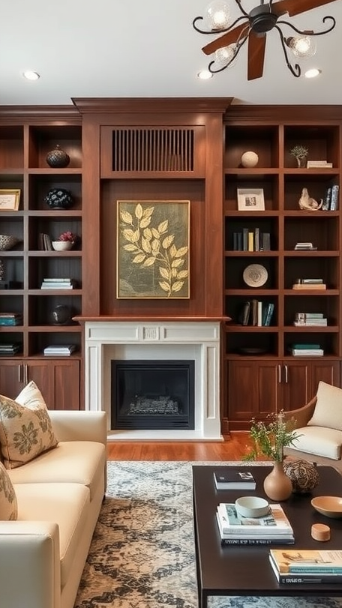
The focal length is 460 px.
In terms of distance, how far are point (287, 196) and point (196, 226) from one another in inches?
45.1

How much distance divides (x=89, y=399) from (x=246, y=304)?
73.4 inches

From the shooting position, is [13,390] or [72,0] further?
[13,390]

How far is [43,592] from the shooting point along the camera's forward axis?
1438 mm

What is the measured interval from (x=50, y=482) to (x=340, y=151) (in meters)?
4.12

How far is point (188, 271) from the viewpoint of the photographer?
458 cm

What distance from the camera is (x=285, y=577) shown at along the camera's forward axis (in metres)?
1.55

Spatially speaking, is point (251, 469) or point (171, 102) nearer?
point (251, 469)

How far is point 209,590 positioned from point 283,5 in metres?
2.31

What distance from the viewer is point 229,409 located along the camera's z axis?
186 inches

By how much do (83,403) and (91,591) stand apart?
2.58 metres

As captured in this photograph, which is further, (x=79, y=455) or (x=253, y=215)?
(x=253, y=215)

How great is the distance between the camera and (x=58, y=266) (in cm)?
501

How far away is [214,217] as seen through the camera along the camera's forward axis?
454 centimetres

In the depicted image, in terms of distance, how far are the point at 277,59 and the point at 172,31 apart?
901mm

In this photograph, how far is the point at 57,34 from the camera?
325 cm

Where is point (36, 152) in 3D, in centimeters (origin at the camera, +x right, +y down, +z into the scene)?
(-144, -161, 492)

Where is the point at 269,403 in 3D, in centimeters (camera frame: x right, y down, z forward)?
(100, 101, 470)

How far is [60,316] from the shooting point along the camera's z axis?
15.5 ft

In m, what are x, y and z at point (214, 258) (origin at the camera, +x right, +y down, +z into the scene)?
(0.43, -0.44, 4.53)

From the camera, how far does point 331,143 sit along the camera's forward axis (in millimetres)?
4954
